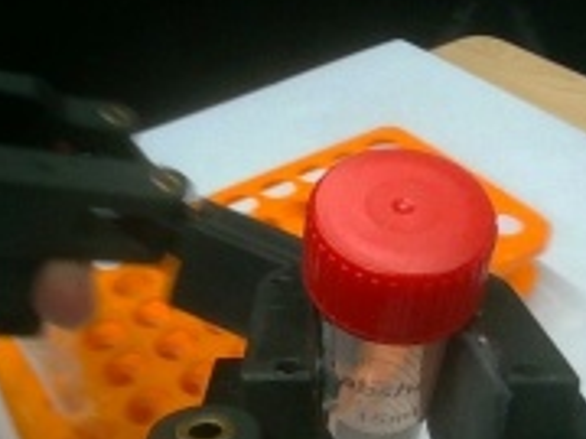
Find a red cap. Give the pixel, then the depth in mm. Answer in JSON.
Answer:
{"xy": [398, 268], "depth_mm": 62}

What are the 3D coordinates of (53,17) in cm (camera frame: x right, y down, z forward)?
(-33.9, -28.5, 104.2)

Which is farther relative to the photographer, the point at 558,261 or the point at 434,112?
the point at 434,112

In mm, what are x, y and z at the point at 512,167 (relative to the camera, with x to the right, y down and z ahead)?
(139, -32, 448)

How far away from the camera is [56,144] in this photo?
151 mm

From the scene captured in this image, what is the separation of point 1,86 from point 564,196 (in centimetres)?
35.1

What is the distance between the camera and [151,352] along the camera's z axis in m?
0.278

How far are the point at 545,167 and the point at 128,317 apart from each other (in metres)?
0.282

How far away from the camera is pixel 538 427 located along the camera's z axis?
70 mm

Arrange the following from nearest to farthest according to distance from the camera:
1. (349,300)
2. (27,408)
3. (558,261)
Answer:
(349,300), (27,408), (558,261)

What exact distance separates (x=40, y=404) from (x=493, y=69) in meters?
0.468

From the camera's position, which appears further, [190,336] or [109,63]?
[109,63]

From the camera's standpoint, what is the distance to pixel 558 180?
43.4 centimetres

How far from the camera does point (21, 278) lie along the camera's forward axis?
14.6 cm

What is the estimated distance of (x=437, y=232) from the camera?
0.214 feet

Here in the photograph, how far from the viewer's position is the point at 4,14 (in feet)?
3.268

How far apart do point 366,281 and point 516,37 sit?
1.643m

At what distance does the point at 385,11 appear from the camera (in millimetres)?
1506
